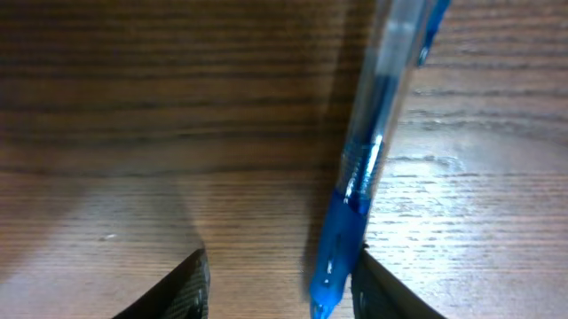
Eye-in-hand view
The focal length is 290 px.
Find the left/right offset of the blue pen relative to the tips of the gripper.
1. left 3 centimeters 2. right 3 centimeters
2. right 3 centimeters
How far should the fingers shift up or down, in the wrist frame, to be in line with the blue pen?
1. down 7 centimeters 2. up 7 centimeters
2. up 7 centimeters
